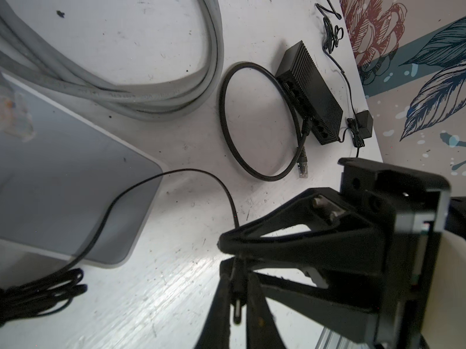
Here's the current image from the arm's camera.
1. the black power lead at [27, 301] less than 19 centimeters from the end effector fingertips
yes
